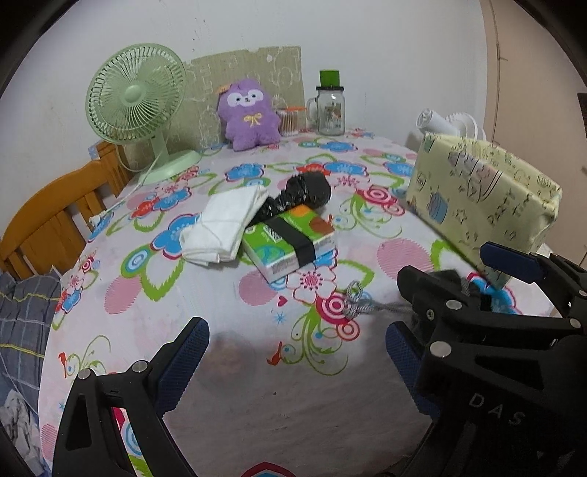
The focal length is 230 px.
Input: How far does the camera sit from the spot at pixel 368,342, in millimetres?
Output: Maybe 141 millimetres.
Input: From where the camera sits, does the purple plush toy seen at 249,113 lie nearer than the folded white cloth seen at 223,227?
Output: no
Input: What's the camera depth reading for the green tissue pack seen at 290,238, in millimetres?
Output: Looks like 190 millimetres.
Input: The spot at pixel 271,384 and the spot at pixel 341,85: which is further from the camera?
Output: Probably the spot at pixel 341,85.
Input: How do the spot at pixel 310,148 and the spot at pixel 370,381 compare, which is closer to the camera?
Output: The spot at pixel 370,381 is closest.
